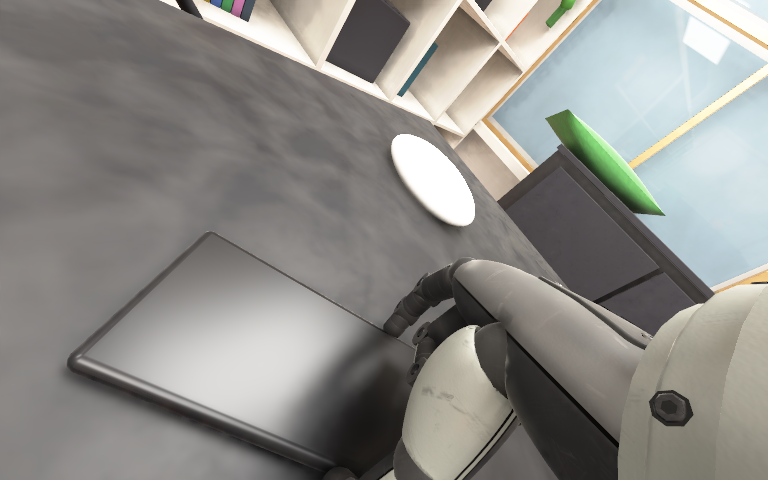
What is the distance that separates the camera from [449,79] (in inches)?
62.70

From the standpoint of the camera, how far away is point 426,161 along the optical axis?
323 mm

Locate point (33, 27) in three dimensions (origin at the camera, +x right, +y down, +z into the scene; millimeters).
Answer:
(-188, -114, 158)

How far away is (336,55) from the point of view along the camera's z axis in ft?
3.762

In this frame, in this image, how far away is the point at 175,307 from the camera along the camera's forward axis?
0.109 metres

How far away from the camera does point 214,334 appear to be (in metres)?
0.112

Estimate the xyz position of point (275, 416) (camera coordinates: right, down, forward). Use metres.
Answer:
(-0.039, 0.064, 0.107)

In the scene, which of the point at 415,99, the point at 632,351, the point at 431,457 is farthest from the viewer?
the point at 415,99

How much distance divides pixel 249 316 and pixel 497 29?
176.7cm

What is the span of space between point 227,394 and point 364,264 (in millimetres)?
113

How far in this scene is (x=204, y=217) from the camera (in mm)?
149

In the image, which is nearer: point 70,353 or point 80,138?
point 70,353

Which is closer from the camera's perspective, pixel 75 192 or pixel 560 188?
pixel 75 192

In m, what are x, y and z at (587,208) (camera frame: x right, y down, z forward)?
(0.877, -0.136, 1.271)

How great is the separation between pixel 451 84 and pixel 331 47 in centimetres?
80.8

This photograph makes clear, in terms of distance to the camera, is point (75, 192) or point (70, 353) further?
point (75, 192)

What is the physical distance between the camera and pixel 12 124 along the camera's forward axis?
0.122 metres

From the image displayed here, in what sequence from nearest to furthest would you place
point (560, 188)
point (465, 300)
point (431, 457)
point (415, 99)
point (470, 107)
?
1. point (431, 457)
2. point (465, 300)
3. point (560, 188)
4. point (415, 99)
5. point (470, 107)

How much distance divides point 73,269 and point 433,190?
0.872 ft

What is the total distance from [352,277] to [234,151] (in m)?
0.113

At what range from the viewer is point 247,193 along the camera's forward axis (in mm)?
177

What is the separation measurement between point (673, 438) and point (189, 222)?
0.170 m

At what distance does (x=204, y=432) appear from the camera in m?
0.099
